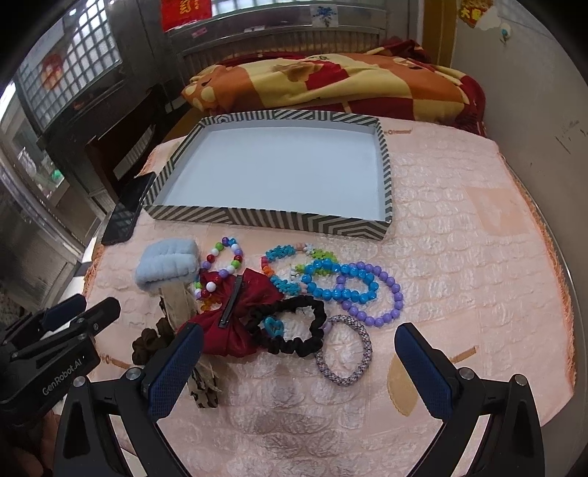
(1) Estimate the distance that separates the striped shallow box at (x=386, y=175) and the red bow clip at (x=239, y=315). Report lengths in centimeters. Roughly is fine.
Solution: 23 cm
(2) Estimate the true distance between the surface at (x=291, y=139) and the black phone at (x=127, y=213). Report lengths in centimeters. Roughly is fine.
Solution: 31 cm
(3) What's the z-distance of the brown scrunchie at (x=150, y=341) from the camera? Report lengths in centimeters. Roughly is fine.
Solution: 18 cm
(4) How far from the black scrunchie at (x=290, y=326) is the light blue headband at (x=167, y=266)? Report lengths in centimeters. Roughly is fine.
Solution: 14 cm
